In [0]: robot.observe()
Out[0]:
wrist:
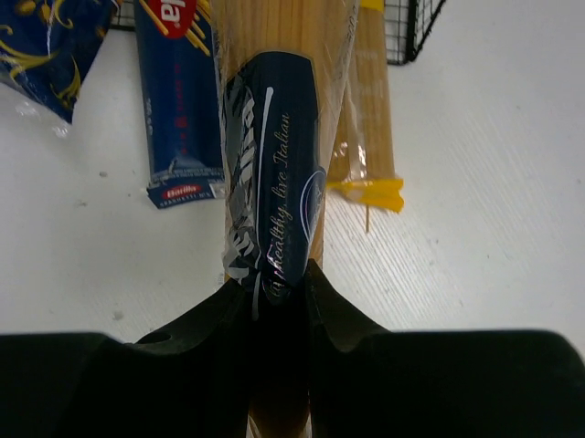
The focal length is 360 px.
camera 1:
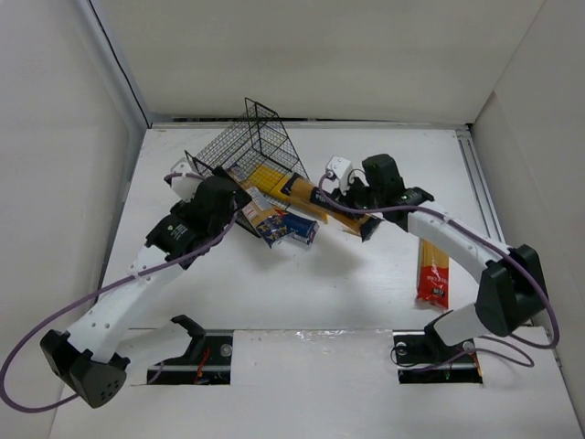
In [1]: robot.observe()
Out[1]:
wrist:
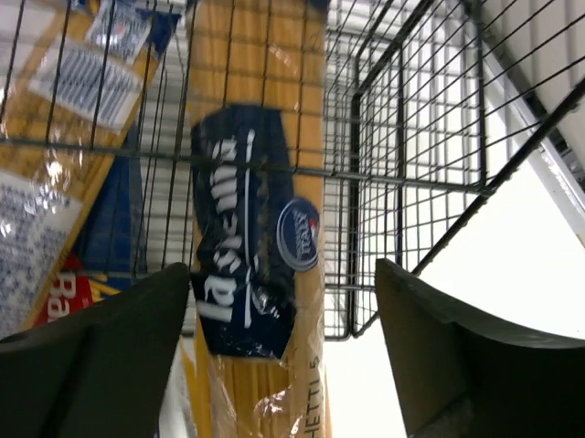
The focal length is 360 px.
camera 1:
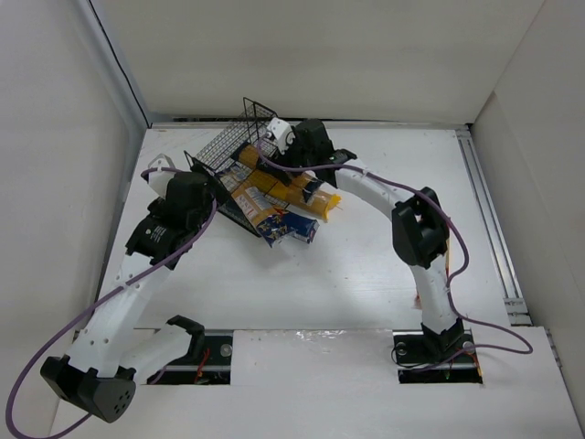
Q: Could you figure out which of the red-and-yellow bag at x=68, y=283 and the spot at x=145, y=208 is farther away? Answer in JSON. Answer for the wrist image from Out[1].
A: {"answer": "spot at x=145, y=208"}
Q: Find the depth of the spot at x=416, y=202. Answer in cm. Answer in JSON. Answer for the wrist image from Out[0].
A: {"answer_cm": 29.9}
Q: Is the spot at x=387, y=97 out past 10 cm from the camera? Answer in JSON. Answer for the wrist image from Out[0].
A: {"answer": true}
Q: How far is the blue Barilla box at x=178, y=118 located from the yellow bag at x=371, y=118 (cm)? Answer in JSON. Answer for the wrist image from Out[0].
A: {"answer_cm": 13.2}
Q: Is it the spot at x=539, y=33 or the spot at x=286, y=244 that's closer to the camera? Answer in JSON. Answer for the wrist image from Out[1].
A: {"answer": "spot at x=286, y=244"}
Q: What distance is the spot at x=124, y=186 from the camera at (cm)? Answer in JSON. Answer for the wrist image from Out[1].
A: {"answer_cm": 22.3}
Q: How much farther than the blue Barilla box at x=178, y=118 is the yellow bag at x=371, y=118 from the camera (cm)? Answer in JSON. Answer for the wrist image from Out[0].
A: {"answer_cm": 3.5}
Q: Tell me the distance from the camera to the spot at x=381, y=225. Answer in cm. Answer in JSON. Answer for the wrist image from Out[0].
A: {"answer_cm": 29.6}
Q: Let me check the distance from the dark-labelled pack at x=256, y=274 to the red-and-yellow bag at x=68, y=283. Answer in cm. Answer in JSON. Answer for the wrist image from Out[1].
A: {"answer_cm": 12.6}
